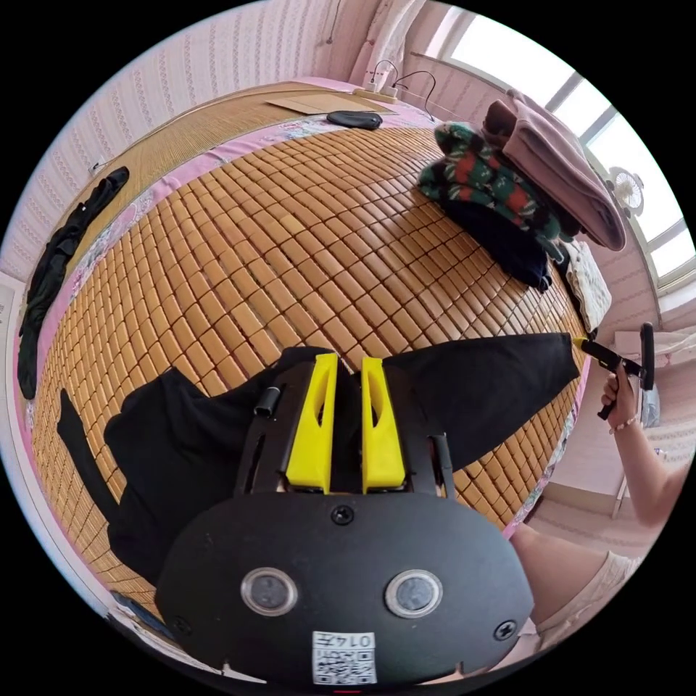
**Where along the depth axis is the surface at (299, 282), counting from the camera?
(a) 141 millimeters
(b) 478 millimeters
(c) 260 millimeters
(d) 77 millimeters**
c

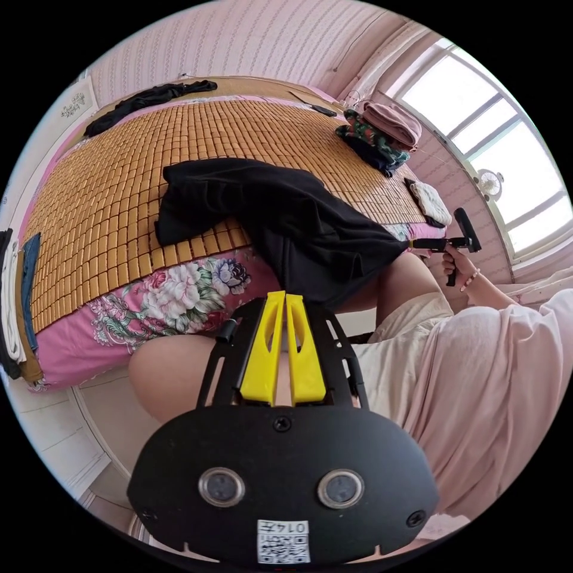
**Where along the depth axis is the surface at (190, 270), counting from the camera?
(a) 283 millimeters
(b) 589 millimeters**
a

